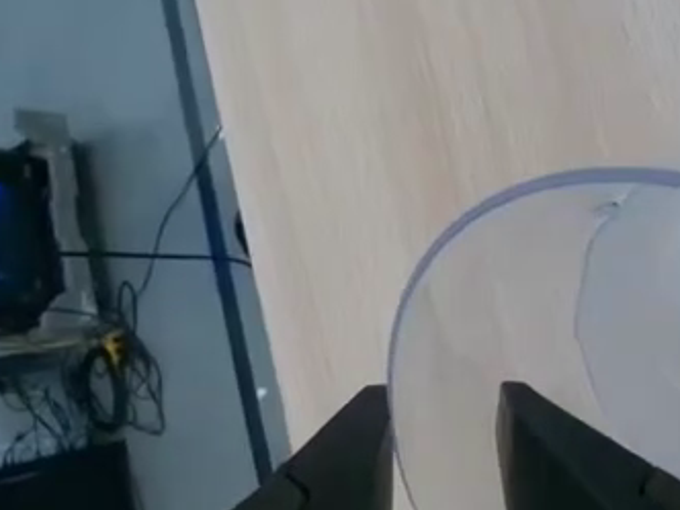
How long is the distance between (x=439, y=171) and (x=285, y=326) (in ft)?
0.247

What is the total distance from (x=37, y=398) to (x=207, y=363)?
763 millimetres

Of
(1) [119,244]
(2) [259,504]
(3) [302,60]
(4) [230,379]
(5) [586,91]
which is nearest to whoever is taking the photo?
(2) [259,504]

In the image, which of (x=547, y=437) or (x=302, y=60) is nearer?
(x=547, y=437)

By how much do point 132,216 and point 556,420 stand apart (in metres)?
2.039

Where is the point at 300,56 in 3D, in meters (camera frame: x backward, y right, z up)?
(-0.205, -0.012, 0.059)

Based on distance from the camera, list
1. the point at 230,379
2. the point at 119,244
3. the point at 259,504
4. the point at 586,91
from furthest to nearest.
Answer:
the point at 119,244 → the point at 230,379 → the point at 586,91 → the point at 259,504

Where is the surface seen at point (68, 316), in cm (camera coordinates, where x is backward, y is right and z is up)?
(-213.2, -84.7, -19.6)

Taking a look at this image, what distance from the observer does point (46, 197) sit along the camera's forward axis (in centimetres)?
210.6

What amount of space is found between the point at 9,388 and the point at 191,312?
0.800 m

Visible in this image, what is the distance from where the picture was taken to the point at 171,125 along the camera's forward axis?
1865 mm

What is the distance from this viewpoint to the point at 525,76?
15.5 centimetres

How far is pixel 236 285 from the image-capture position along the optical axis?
5.606ft

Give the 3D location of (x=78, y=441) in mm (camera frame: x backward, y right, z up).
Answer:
(-2098, -815, -586)

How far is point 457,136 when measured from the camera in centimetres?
16.8

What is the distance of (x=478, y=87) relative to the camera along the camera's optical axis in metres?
0.164

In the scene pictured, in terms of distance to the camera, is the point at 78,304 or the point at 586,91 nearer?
the point at 586,91

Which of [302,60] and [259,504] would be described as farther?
[302,60]

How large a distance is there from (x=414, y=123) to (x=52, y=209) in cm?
213.2

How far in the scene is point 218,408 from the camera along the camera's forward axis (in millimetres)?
1790

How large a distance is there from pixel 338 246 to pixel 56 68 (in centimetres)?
233.5

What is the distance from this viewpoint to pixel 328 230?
0.657 ft

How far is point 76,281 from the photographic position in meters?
2.145
